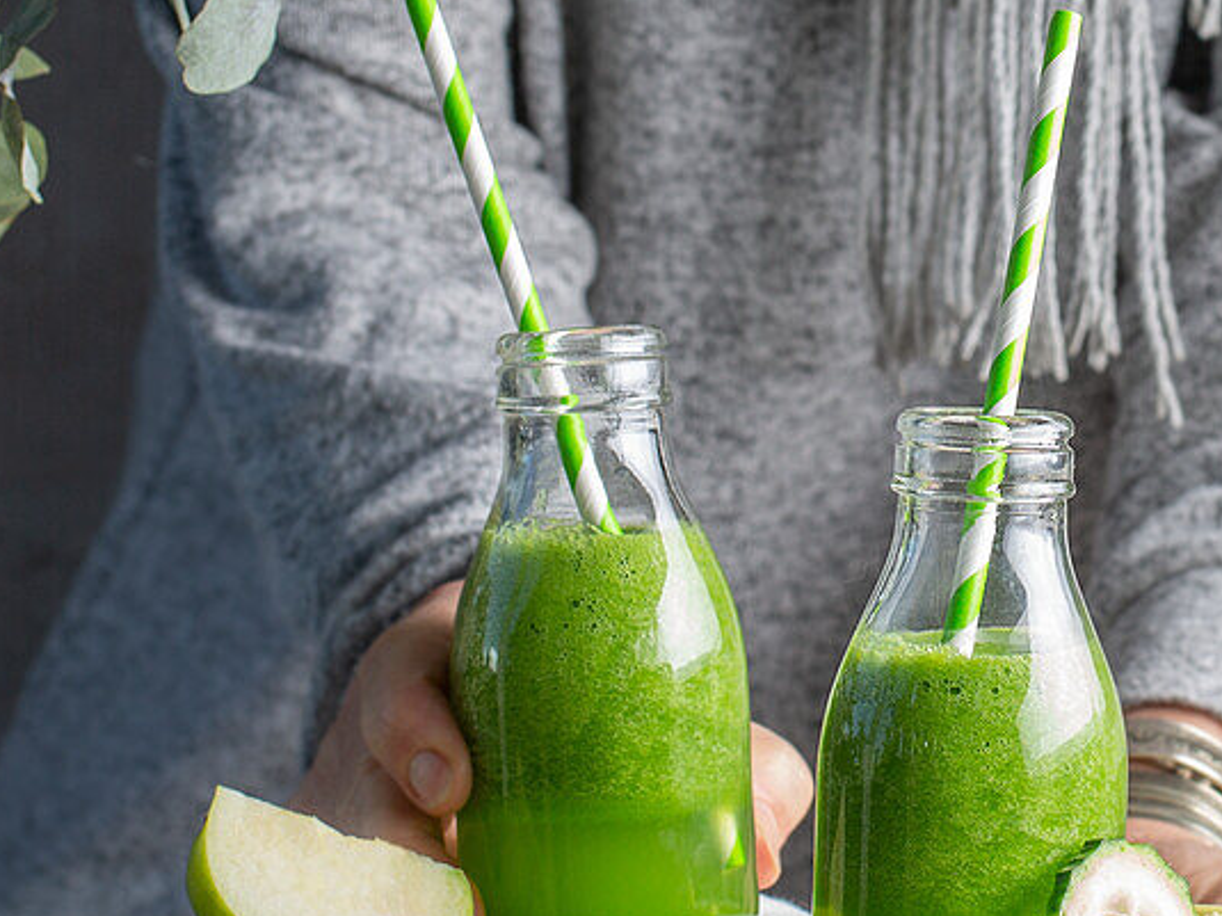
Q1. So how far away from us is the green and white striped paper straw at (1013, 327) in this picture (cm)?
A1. 86.4 cm

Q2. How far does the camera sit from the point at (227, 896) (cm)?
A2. 85.6 cm

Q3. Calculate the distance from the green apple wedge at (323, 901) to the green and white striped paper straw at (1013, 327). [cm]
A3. 20.1 cm

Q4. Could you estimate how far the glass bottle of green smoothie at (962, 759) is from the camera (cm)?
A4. 82.8 cm

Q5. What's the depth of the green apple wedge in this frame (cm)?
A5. 86.8 cm

